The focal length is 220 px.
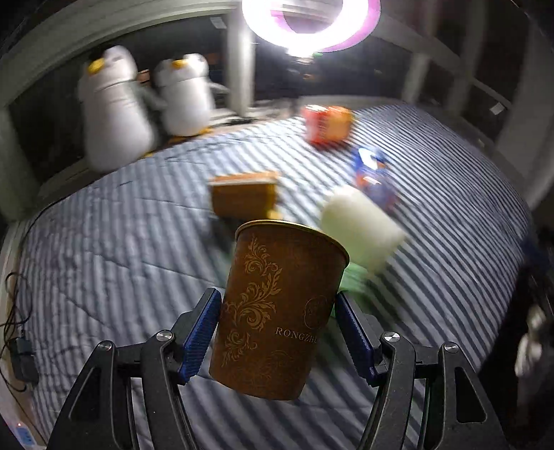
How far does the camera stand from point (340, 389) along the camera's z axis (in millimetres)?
166

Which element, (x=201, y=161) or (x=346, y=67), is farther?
(x=346, y=67)

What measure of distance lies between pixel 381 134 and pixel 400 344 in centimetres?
60.4

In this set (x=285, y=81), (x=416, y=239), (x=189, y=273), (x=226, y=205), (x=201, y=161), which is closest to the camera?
(x=189, y=273)

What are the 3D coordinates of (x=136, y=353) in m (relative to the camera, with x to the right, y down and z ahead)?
(-0.056, 0.050, 0.063)

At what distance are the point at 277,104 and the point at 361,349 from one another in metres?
0.65

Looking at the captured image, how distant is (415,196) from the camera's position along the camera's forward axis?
14.37 inches

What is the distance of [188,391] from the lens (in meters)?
0.16

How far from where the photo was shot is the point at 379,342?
0.07 m

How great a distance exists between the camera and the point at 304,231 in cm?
10.1

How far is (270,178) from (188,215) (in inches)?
5.34

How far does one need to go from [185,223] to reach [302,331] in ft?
0.83

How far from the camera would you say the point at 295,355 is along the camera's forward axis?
0.09 meters

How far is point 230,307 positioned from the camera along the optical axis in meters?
0.10

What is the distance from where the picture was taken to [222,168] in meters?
0.38

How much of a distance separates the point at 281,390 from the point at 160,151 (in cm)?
47.2

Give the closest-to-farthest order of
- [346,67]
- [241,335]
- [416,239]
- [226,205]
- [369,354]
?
[369,354] < [241,335] < [226,205] < [416,239] < [346,67]

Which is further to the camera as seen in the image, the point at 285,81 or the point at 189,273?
the point at 285,81

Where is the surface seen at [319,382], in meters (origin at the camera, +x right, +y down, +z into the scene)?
(0.042, 0.154, 0.172)

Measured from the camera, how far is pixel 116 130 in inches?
12.77

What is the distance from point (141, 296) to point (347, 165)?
1.356 feet

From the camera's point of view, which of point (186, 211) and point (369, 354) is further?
point (186, 211)

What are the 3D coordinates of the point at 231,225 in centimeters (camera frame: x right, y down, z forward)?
(-6.3, 0.0, 29.7)
